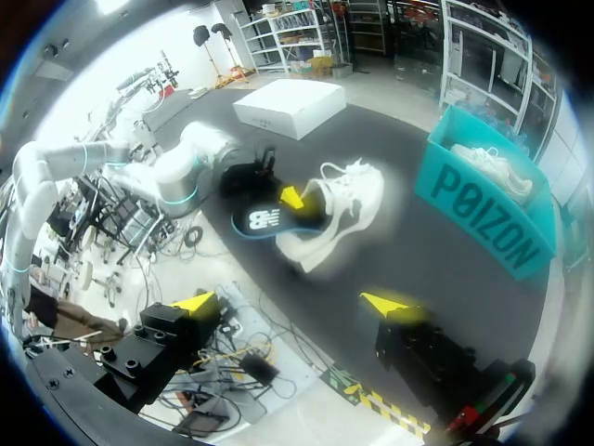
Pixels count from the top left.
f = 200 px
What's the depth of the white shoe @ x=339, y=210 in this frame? 0.336m.
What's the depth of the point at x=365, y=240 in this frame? 0.386m.
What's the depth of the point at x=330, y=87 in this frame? 0.589m.
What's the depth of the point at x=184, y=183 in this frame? 0.343m.
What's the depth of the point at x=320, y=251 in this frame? 0.357m.
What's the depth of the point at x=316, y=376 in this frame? 0.784m.
